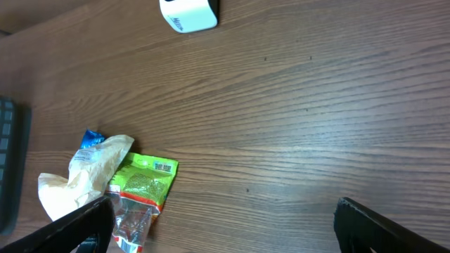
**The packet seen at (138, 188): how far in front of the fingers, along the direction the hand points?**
Around 23 cm to go.

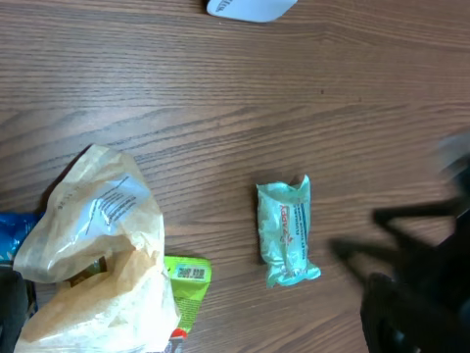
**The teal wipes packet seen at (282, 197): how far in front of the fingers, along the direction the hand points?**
Around 24 cm to go.

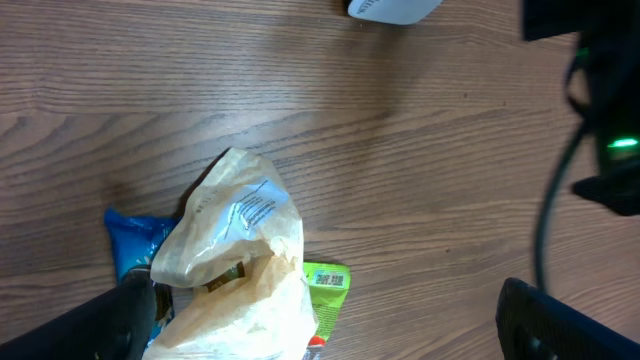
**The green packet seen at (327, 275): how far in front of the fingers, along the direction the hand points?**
Around 19 cm to go.

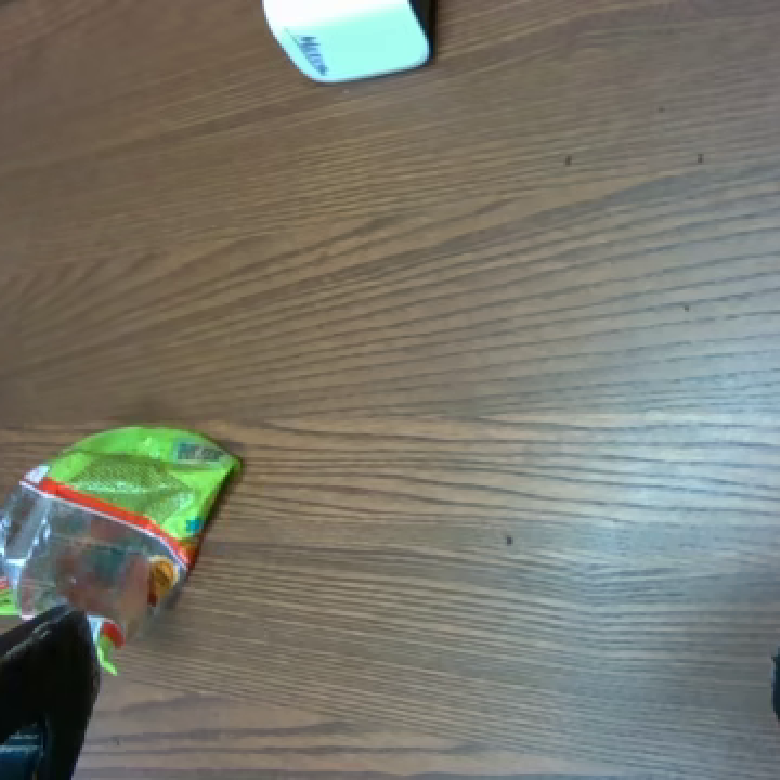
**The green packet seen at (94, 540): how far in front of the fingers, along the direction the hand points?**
Around 25 cm to go.

